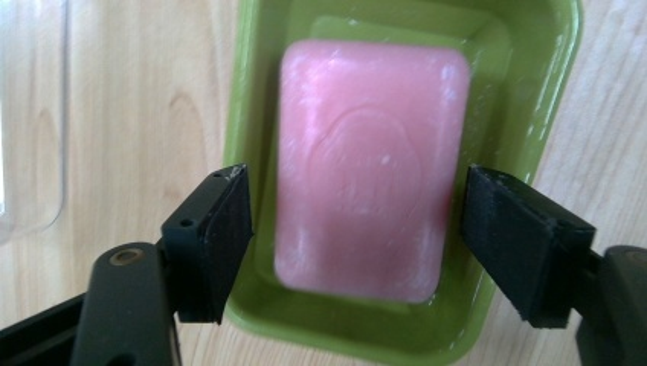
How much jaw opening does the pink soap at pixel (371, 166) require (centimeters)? Approximately 5.0 centimeters.
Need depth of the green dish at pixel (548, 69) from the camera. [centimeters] Approximately 8.8 centimeters.
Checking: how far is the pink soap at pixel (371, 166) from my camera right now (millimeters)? Approximately 93 millimeters.
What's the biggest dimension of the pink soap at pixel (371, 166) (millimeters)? Approximately 75 millimeters.
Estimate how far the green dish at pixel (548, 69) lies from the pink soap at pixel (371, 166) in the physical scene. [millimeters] Approximately 54 millimeters.
